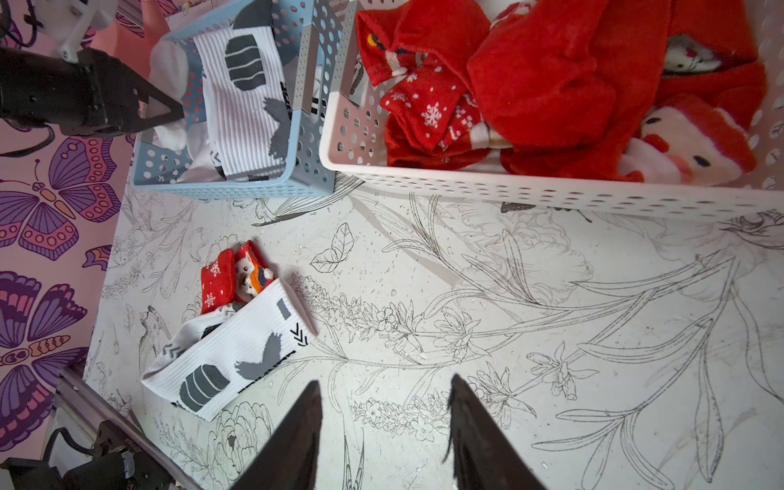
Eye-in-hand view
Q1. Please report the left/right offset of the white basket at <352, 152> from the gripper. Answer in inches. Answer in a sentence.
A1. It comes to 1.3 inches to the left.

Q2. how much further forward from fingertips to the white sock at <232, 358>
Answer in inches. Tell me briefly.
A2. 6.7 inches in the pointing direction.

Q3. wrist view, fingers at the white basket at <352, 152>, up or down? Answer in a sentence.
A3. The gripper should go up.

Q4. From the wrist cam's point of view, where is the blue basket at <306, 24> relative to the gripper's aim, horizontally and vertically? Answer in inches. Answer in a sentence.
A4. Move the gripper 3.0 inches to the left and 5.6 inches up.

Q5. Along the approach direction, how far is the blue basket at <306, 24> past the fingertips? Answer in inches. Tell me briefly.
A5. 10.0 inches more.

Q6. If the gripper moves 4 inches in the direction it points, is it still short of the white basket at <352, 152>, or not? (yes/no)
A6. Yes

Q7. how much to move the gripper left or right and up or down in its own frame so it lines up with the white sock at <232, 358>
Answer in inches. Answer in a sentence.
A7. The alignment correction needed for the white sock at <232, 358> in the gripper's own frame is 7.2 inches to the left and 6.9 inches down.

